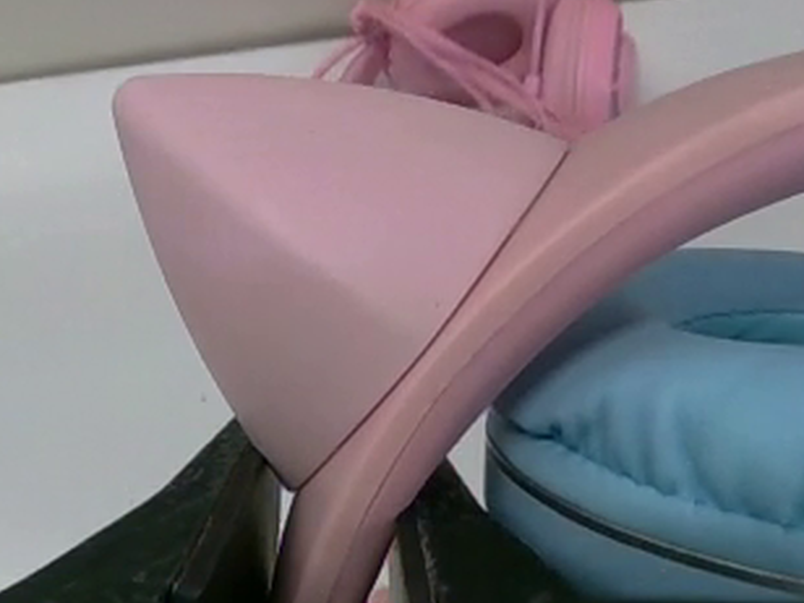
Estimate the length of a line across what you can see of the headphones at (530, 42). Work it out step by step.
True size ≈ 16.0 cm
Edges: (361, 0), (637, 69)
Size in pixels = √((637 − 361)² + (69 − 0)²) = 284 px
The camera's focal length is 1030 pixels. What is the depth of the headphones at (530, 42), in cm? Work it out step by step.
Distance from the camera = focal length × true size / size in pixels = 1030 × 16.0 / 284 = 58.0 cm
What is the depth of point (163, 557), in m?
0.093
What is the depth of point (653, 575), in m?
0.104
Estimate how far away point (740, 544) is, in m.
0.101
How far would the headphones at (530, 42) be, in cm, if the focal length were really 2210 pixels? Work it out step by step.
Distance from the camera = focal length × true size / size in pixels = 2210 × 16.0 / 284 = 124.5 cm
